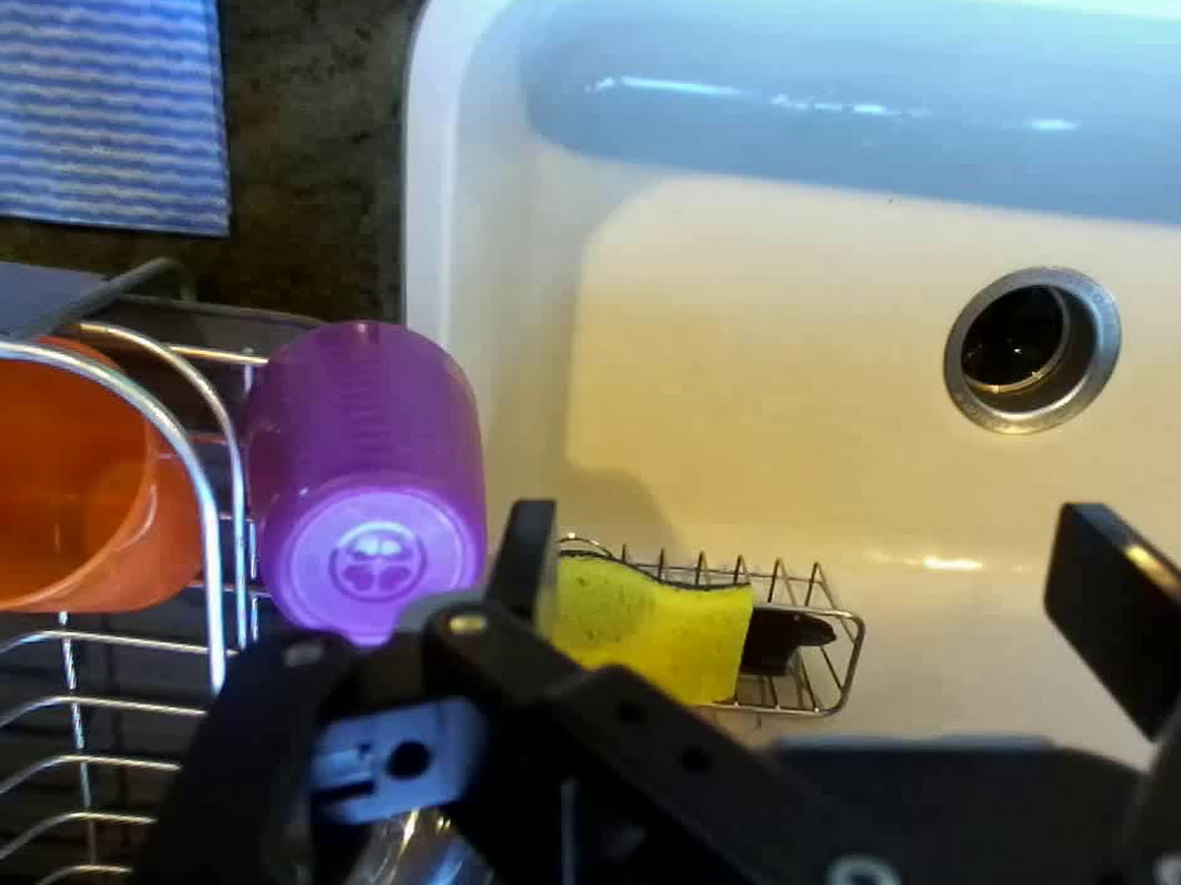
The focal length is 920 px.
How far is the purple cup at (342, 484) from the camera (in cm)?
25.1
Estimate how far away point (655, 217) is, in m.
0.558
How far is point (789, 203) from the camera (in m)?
0.561
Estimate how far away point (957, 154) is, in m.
0.548
